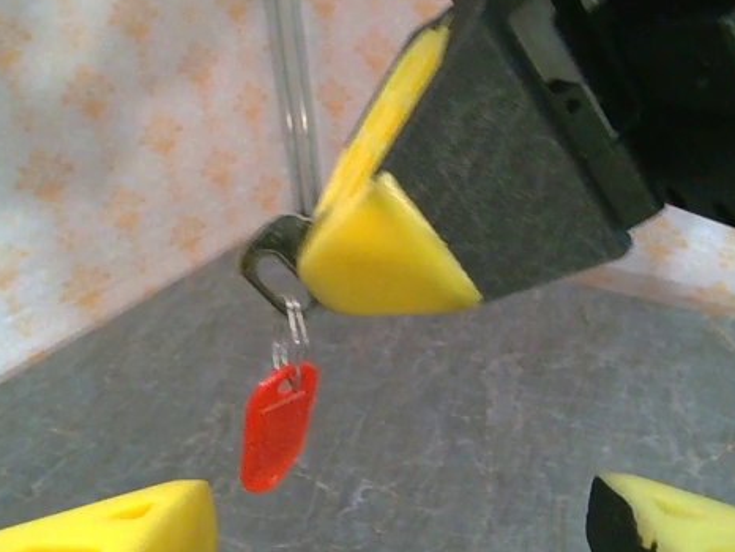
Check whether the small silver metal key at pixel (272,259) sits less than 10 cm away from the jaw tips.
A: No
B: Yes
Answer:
B
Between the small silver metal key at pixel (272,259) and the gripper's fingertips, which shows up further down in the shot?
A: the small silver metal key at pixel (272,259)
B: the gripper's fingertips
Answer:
B
